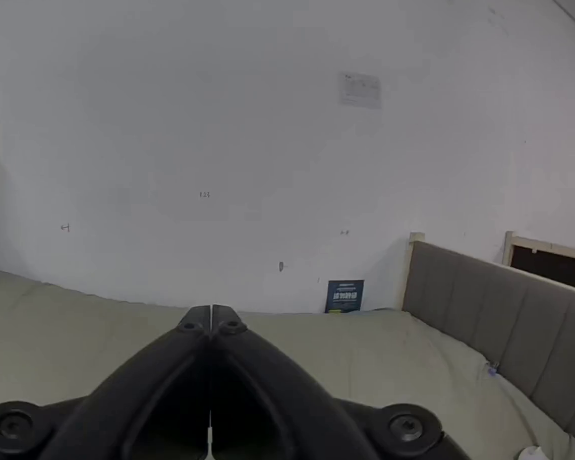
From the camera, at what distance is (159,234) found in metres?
1.11

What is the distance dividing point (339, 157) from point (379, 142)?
214mm

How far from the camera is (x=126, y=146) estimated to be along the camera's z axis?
1025 millimetres

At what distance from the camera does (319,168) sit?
3.936 ft

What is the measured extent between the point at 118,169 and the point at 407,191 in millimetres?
1309

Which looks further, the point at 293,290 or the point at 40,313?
the point at 293,290

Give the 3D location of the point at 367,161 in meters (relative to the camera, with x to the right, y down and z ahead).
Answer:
(0.367, -0.290, 1.239)

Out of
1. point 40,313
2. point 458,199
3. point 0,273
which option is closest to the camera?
point 40,313

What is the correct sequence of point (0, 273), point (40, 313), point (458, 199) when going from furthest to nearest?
point (458, 199), point (0, 273), point (40, 313)

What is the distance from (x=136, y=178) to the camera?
1055 mm

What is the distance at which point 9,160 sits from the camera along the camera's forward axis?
2.941ft

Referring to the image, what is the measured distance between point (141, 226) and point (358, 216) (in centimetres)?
93.6

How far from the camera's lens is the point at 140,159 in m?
1.05

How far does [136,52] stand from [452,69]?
1627 mm

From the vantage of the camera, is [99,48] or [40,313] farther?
[99,48]

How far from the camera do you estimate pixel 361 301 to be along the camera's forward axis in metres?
1.33

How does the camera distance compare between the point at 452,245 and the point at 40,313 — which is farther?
the point at 452,245

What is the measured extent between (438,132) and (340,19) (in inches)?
28.53

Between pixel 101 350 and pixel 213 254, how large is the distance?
0.60m

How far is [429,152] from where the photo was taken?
129.8cm

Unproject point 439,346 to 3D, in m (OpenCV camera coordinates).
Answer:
(0.532, 0.399, 0.870)

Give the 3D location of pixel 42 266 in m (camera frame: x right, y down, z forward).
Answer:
(-1.134, 0.224, 1.010)

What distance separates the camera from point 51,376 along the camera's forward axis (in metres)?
0.48
